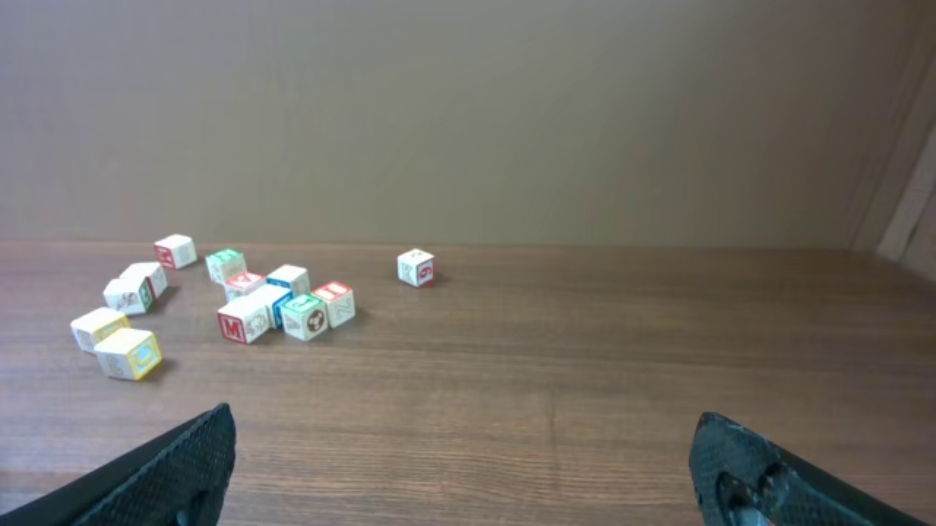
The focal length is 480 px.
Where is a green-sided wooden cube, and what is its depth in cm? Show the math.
Pixel: (303, 309)
Opposite edges: (283, 328), (325, 307)
Apparent size = √((325 − 283)² + (328 − 307)²) = 47 px
True size ≈ 4.3 cm
Depth = focal length × true size ÷ apparent size = 480 × 4.3 ÷ 47 = 43.9 cm
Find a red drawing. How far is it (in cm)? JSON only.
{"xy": [231, 326], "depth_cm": 42.8}
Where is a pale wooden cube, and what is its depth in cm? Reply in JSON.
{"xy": [127, 352], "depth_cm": 37.4}
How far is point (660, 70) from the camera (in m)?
0.549
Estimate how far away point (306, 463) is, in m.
0.311
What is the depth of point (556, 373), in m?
0.396
